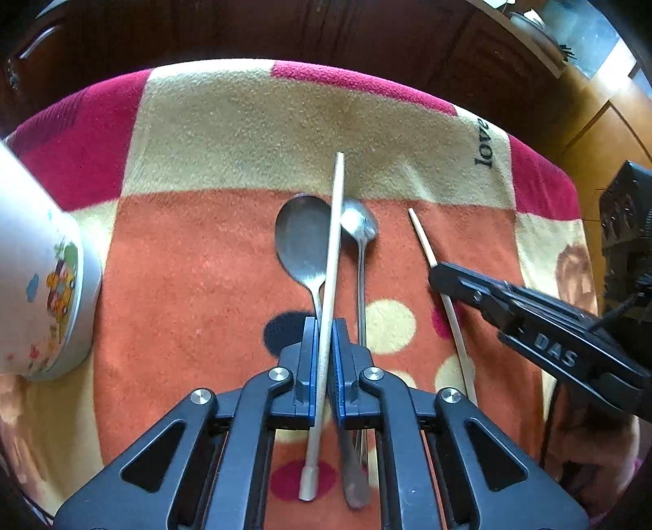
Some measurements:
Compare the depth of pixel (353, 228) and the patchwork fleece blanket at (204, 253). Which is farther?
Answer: Pixel (353, 228).
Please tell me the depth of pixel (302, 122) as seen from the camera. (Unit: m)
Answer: Roughly 0.148 m.
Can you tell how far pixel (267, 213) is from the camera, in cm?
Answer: Roughly 14.6 cm.
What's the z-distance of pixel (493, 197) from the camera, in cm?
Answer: Roughly 19.3 cm.
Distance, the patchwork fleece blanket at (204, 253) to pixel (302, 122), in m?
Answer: Roughly 0.105 m.
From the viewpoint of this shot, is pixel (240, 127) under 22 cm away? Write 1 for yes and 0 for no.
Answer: 1
